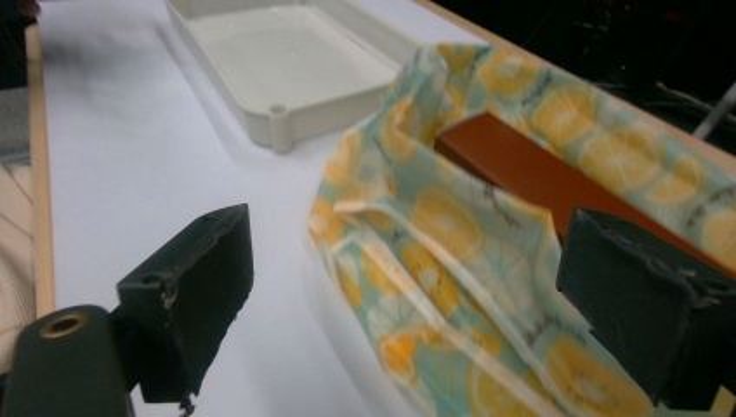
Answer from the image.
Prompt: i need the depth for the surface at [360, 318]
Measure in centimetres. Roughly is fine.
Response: I'd say 21 centimeters.

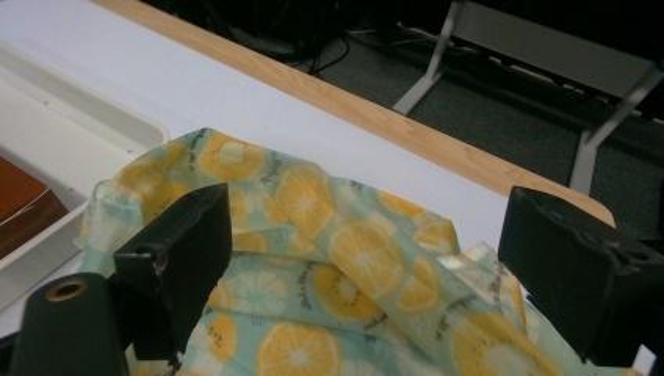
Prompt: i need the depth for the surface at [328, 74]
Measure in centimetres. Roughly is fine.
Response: I'd say 164 centimeters.

